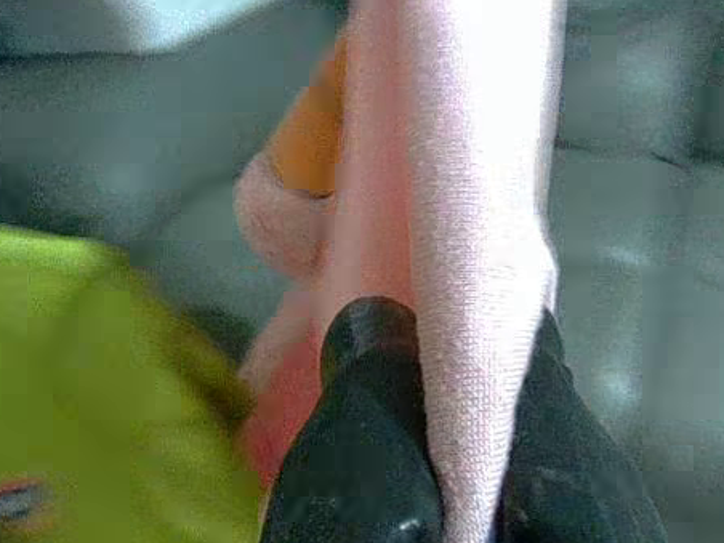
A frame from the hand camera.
From the viewpoint of this shot, is the spot at pixel (551,415) under 40 mm away? Yes or no? no
how much behind the spot at pixel (495,104) is the spot at pixel (29,494)
I need it in mm. Leave out the unit. 301
Please tell me whether the spot at pixel (85,84) or the spot at pixel (703,409) is farther from the camera. spot at pixel (85,84)
The spot at pixel (487,42) or the spot at pixel (662,361), which one's closer? spot at pixel (487,42)
